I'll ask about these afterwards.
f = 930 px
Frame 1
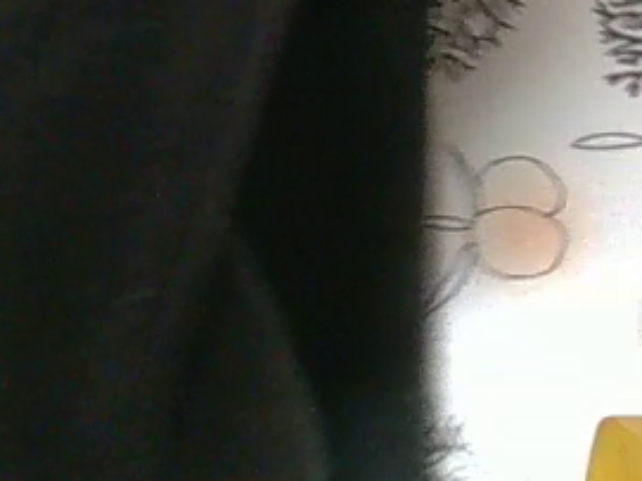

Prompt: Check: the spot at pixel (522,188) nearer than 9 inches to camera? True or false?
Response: true

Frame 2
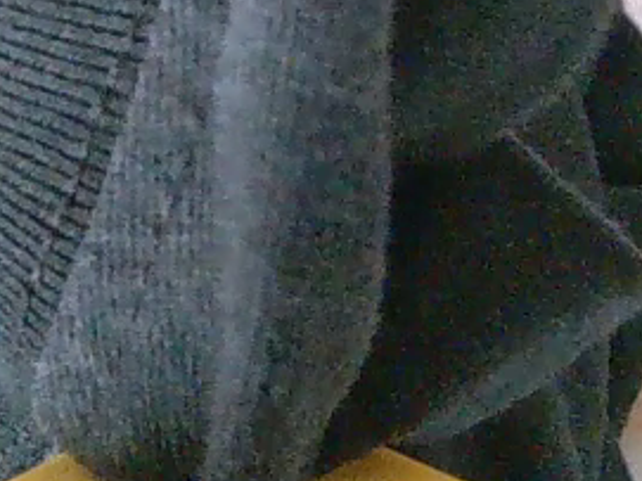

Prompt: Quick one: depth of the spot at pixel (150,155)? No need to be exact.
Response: Along the camera's viewing axis, the spot at pixel (150,155) is 3 inches out.

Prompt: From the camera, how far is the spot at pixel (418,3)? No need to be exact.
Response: Judging by eye, the spot at pixel (418,3) is 3 inches from the camera.

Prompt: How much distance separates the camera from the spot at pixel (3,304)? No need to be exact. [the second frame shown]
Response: Seen from the camera, the spot at pixel (3,304) lies at a depth of 3 inches.

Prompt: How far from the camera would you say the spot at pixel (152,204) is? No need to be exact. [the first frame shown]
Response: Along the camera's viewing axis, the spot at pixel (152,204) is 4 inches out.

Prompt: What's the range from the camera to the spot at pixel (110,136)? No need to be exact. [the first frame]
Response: Relative to the camera, the spot at pixel (110,136) sits at a depth of 4 inches.

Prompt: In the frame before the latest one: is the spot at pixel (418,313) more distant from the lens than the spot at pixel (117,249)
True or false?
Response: true

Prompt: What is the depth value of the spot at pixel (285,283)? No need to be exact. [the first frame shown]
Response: The spot at pixel (285,283) lies at roughly 5 inches from the camera.

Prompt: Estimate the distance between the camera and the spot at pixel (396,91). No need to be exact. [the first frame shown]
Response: The spot at pixel (396,91) appears at a camera distance of 5 inches.

